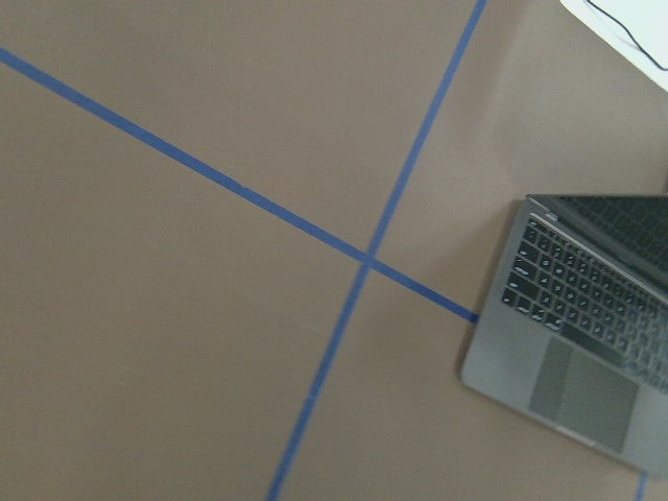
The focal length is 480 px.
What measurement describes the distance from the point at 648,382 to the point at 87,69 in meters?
0.663

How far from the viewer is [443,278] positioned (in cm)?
48.3

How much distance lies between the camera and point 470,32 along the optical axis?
1.713ft

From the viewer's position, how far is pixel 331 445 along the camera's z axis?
42.7 centimetres

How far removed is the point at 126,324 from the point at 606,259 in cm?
51.8

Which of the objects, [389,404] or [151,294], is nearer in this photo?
[151,294]

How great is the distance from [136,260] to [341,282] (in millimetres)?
176

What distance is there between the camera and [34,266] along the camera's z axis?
36.1 centimetres

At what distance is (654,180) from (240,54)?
0.532 meters

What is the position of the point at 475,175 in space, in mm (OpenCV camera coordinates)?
(149, -81, 510)

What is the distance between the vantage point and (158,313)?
1.267 ft

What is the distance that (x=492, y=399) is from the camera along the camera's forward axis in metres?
0.492

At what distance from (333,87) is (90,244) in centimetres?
25.5

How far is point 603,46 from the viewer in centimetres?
60.3

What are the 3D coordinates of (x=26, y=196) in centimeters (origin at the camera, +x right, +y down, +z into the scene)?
(-23.1, -4.2, 36.4)

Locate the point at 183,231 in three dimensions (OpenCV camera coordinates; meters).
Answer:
(-0.124, -0.018, 0.398)

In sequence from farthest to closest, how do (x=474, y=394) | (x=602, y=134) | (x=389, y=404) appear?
(x=602, y=134) > (x=474, y=394) > (x=389, y=404)

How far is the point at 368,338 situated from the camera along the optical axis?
44.9 cm

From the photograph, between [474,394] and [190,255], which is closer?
[190,255]

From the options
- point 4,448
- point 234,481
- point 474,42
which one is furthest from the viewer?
point 474,42

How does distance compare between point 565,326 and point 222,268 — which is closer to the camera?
point 222,268

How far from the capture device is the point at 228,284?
0.407m

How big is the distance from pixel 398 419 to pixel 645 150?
0.469 m
